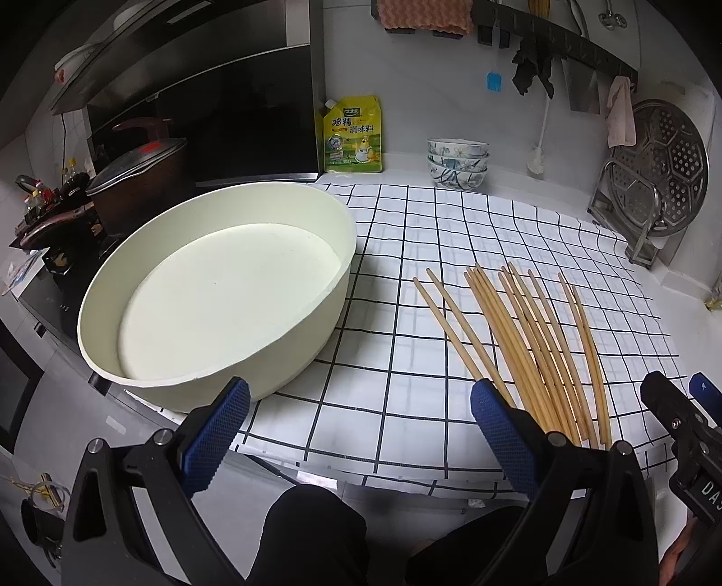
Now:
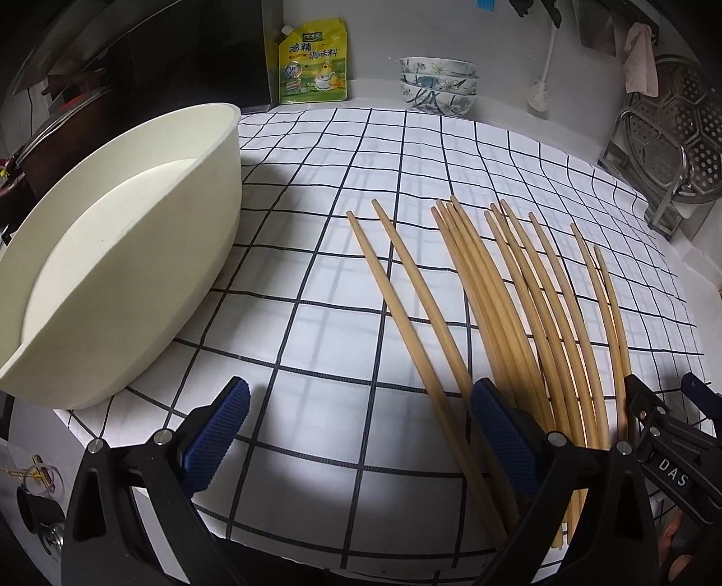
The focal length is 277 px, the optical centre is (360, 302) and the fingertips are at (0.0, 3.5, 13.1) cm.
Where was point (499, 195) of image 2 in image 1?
[507, 258]
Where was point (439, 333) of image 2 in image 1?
[479, 351]
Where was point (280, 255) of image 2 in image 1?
[375, 306]
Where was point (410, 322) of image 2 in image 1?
[462, 345]
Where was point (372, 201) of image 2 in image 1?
[426, 269]
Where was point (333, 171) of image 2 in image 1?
[393, 244]
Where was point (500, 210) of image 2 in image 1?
[508, 270]
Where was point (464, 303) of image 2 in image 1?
[490, 333]
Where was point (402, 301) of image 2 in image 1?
[455, 334]
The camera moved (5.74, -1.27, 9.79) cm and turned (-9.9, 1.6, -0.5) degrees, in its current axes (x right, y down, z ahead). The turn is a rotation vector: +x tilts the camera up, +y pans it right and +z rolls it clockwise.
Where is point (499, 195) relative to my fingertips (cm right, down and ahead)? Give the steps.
In image 1: (507, 258)
Lens distortion: too large to triangulate
Estimated depth: about 22.2 cm
Right of the camera: about 13.0 cm
Down from the camera: about -10.0 cm
From the fingertips = (right, down, depth) - fingertips = (13.0, -10.0, 22.2) - (0.0, 3.5, 13.1) = (13.0, -13.5, 9.1) cm
Between the fingers? no
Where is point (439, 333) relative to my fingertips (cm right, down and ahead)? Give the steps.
In image 1: (479, 351)
Lens distortion: too large to triangulate
Estimated depth: about 13.6 cm
Right of the camera = (x - centre x) * depth / focal length = (439 - 360) * 13.6 / 277 = 3.9 cm
Down from the camera = (y - centre y) * depth / focal length = (333 - 302) * 13.6 / 277 = 1.5 cm
From the fingertips = (right, down, depth) - fingertips = (3.9, 1.5, 13.6) - (0.0, 3.5, 13.1) = (3.9, -2.0, 0.5) cm
Between the fingers? maybe
